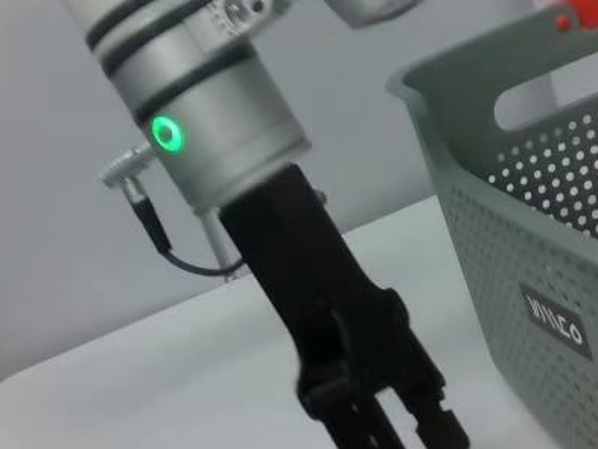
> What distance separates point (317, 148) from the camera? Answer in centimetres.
~82.8 cm
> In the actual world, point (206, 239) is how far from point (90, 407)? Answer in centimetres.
~19.0 cm
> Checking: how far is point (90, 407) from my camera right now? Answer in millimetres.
~715 mm
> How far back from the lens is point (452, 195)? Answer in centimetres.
~48.2 cm
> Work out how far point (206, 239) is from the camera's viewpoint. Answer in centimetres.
~83.4 cm
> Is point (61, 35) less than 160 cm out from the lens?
yes
